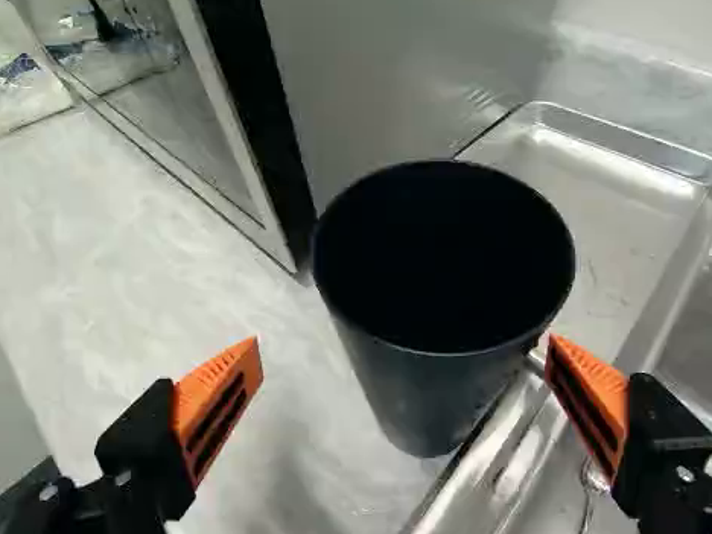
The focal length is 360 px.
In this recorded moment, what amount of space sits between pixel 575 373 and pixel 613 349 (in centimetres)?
14.7

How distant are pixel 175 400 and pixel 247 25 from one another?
15.5cm

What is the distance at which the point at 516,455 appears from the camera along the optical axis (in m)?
0.222

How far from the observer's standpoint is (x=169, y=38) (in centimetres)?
18.4

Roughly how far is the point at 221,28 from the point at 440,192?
0.378ft

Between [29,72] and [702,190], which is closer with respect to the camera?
[702,190]

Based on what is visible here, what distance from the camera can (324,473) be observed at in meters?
0.234

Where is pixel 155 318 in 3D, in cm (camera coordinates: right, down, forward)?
(-16.3, 4.3, 32.3)

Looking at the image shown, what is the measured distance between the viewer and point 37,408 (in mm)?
289

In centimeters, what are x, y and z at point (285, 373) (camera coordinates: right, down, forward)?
(-5.1, 7.9, 27.9)

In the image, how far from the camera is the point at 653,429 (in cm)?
9.8

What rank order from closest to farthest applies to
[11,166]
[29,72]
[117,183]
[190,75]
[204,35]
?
1. [204,35]
2. [190,75]
3. [117,183]
4. [11,166]
5. [29,72]

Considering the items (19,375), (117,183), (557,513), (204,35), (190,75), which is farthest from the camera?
(117,183)

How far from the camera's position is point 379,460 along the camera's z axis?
23.4cm

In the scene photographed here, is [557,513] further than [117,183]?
No

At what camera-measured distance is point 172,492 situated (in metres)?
0.123

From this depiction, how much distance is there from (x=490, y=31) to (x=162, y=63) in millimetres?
250

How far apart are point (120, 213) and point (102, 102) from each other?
131mm

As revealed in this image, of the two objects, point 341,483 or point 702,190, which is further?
point 702,190

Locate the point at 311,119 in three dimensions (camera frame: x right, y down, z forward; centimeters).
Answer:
(-2.5, -8.4, 21.3)

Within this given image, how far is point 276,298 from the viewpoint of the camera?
32.0 centimetres

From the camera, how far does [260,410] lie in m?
0.265

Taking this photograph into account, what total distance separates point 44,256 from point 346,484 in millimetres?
358
